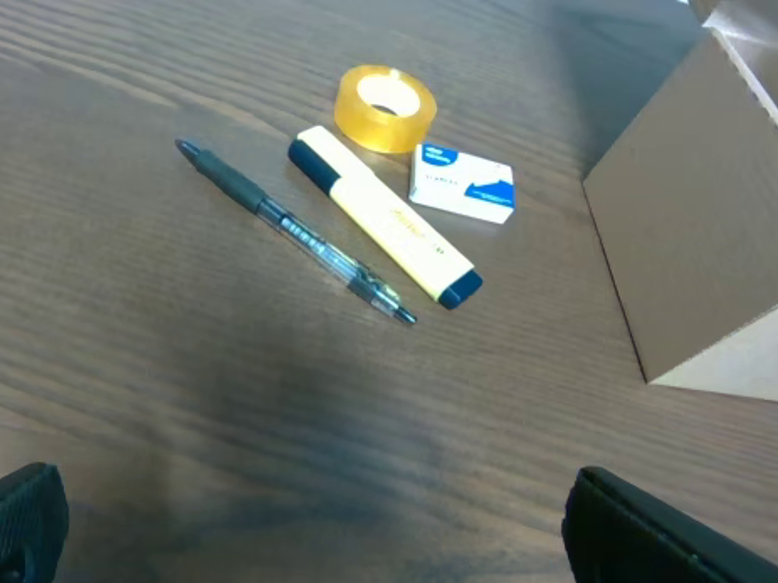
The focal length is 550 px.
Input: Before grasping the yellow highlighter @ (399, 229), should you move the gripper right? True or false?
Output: true
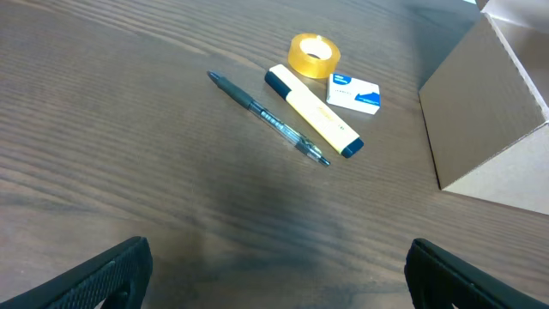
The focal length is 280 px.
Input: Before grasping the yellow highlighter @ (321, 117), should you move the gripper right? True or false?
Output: true
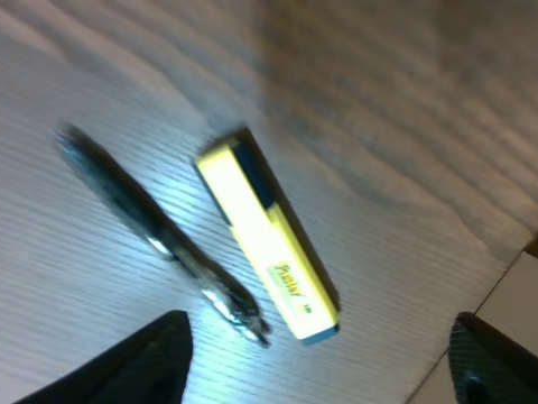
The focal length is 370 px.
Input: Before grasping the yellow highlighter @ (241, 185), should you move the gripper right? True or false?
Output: false
